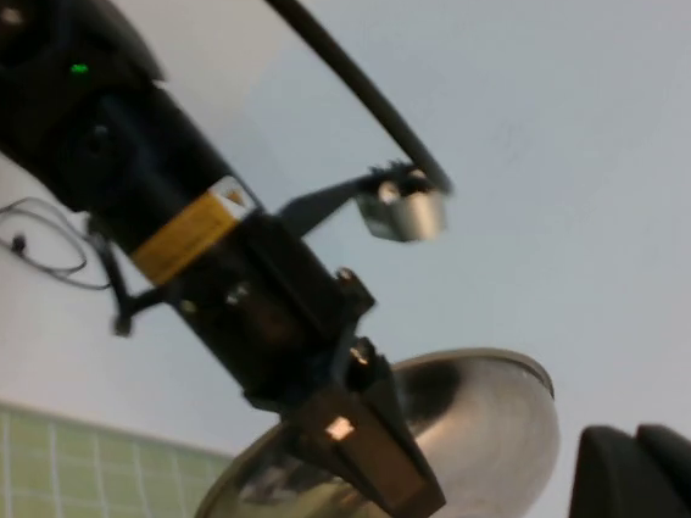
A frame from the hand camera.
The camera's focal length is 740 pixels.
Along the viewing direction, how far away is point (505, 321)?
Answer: ~771 mm
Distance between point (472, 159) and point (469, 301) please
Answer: ~151 mm
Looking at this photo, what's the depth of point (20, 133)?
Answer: ~249 mm
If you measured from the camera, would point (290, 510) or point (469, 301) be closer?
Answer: point (290, 510)
